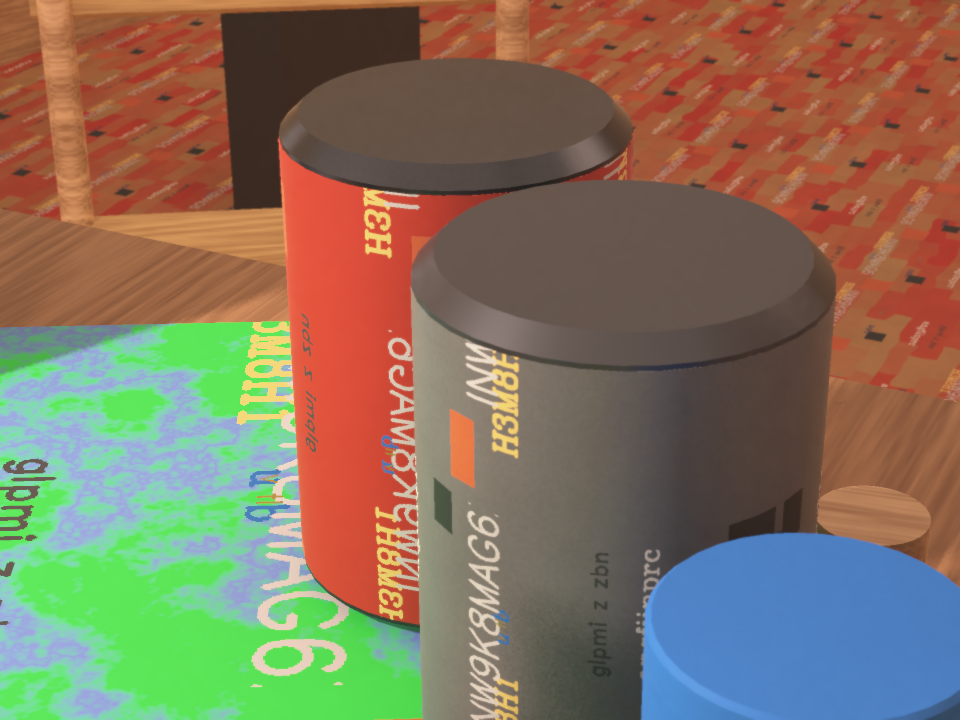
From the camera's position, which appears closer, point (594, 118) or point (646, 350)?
point (646, 350)

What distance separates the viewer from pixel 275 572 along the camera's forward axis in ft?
1.468

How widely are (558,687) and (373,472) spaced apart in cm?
8.6

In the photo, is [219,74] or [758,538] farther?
[219,74]

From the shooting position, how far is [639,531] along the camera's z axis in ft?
1.049

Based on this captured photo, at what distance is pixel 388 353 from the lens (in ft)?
1.284

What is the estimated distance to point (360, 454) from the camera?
0.406m

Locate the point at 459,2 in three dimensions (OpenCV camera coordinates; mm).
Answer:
(-17, -301, 1631)

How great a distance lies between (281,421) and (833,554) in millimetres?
246

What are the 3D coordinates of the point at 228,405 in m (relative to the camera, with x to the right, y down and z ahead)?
(-0.068, 0.012, 0.521)

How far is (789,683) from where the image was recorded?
26.2cm

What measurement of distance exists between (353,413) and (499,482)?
0.085 meters

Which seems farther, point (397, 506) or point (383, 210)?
point (397, 506)

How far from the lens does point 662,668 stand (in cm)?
26.8

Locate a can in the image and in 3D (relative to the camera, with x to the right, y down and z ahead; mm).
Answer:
(600, 427), at (19, 11, 311)

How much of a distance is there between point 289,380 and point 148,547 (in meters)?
0.089

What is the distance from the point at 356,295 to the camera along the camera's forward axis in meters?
0.389

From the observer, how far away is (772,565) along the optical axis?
0.945ft
